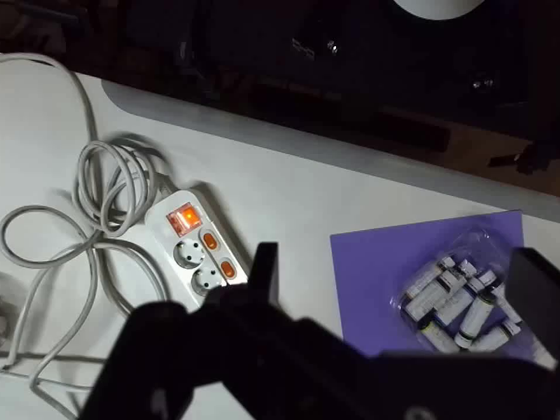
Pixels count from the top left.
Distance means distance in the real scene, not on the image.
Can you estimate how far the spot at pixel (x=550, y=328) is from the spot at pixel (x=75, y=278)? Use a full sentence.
As the crow flies, the spot at pixel (x=75, y=278) to the spot at pixel (x=550, y=328) is 23.5 inches.
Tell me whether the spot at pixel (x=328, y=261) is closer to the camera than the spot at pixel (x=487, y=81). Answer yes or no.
No
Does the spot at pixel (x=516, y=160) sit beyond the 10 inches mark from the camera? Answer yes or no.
Yes
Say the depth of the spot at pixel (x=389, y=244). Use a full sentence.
In this image, the depth of the spot at pixel (x=389, y=244) is roughly 22.3 inches.
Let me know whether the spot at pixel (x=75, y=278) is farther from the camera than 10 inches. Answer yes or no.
Yes
